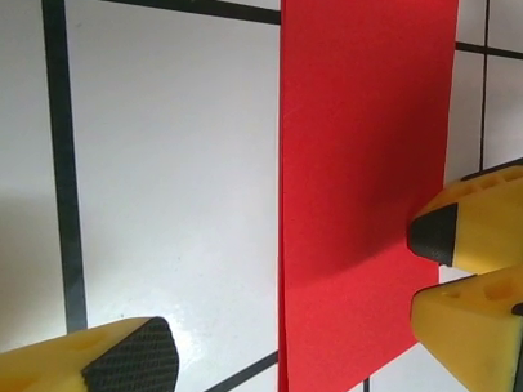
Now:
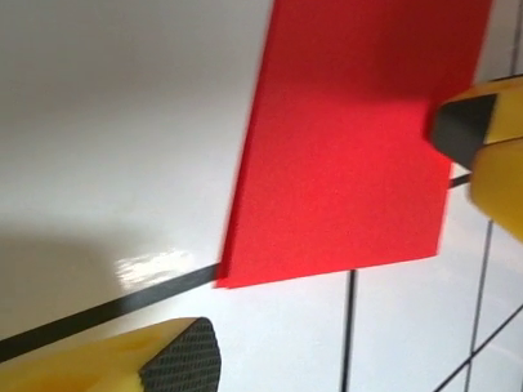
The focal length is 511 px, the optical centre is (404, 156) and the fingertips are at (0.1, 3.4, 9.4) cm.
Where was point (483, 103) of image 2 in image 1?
[448, 213]
